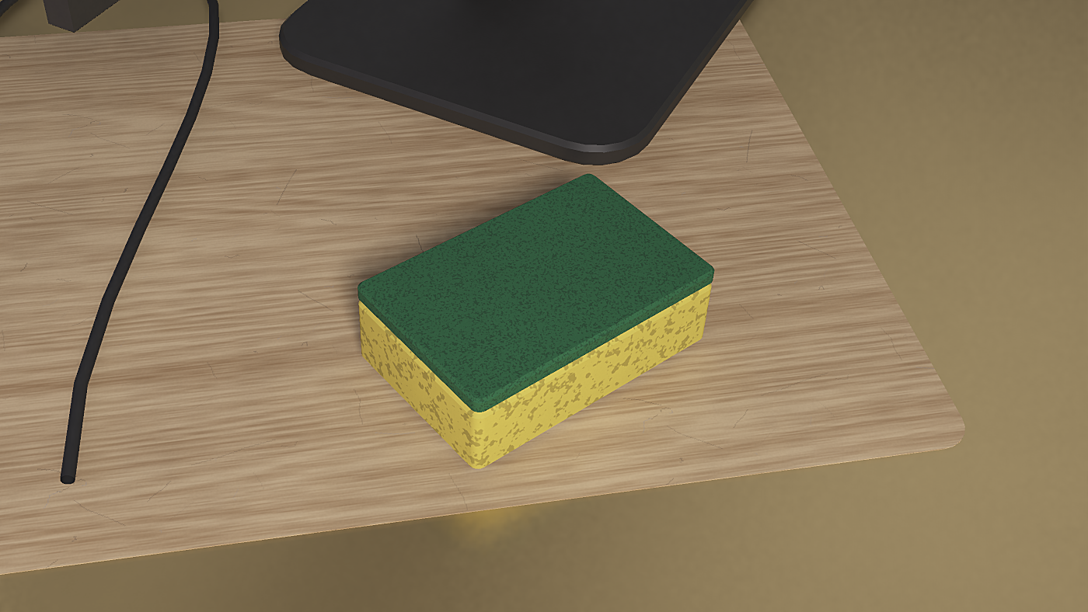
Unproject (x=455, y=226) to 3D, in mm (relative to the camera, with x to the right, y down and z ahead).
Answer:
(-33, -30, 518)

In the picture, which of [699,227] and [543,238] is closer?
[543,238]

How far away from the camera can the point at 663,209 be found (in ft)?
1.74

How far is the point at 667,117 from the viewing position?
0.57 meters

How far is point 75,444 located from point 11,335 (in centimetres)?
6.0

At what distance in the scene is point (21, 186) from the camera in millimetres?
522

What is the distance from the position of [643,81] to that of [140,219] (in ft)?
0.69

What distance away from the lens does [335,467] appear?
0.43 meters

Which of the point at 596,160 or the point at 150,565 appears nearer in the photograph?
the point at 150,565

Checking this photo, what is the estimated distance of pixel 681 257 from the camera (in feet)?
1.51

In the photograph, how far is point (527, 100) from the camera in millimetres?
561

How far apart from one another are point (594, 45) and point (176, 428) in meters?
0.26

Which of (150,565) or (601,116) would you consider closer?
(150,565)

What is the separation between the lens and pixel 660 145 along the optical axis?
560mm

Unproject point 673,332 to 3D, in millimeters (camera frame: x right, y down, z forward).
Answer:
(43, 9, 462)

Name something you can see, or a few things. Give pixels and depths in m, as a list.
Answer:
- sponge (532,316): 0.437 m

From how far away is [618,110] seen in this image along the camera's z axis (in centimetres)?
55.9

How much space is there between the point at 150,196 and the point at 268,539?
164 millimetres
